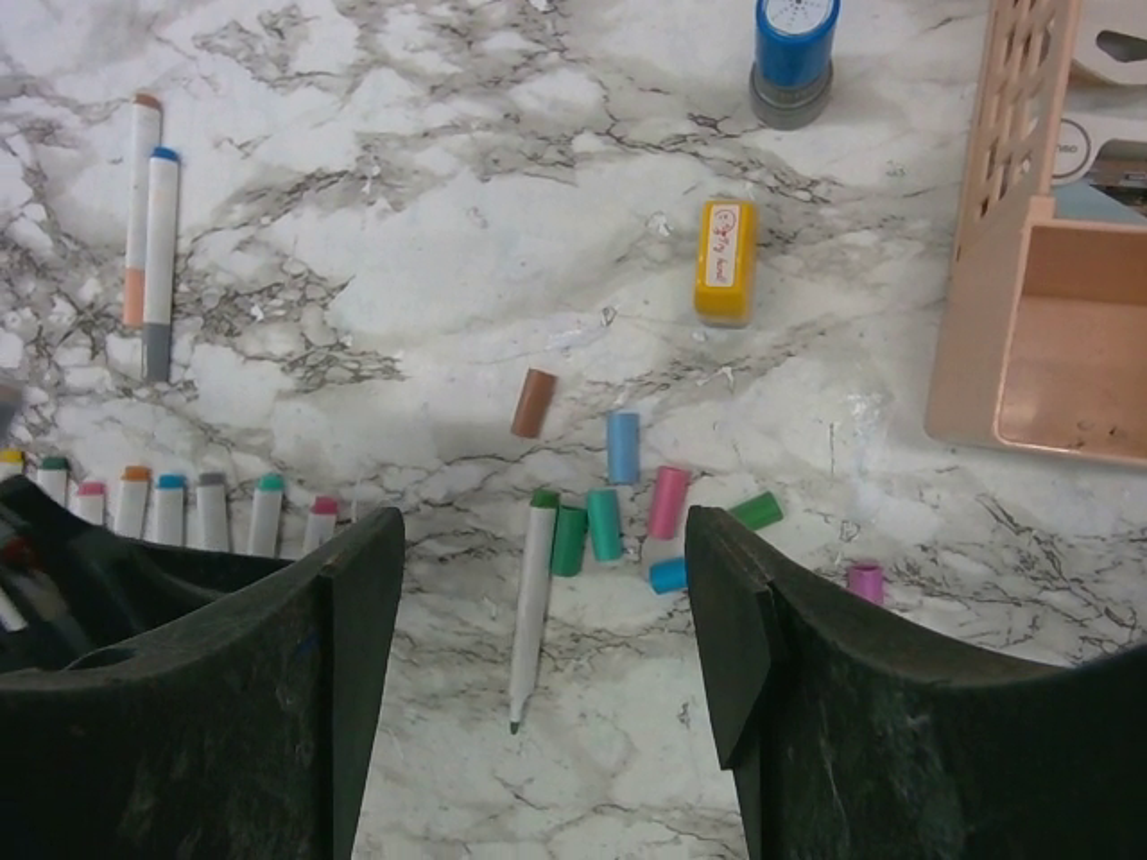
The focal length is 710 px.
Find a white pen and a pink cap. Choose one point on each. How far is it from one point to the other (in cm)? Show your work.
White pen: pixel (543, 506), depth ~ 31.8 cm
Pink cap: pixel (671, 488), depth ~ 29.9 cm
Offset in the image plane ~ 5.5 cm
Depth offset = 31.8 - 29.9 = 1.9 cm
Total distance = sqrt(offset in the image plane**2 + depth offset**2) = sqrt(5.5**2 + 1.9**2) = 5.8 cm
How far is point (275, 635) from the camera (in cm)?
8.4
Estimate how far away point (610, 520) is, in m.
0.307
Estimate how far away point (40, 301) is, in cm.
39.9
